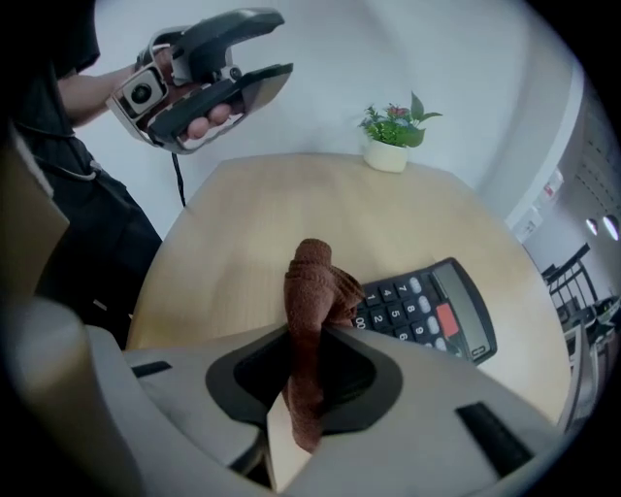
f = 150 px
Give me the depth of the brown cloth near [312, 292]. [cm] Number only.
9.5

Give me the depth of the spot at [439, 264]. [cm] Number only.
12.9

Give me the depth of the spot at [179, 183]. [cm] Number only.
22.4

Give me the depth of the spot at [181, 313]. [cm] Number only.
12.3

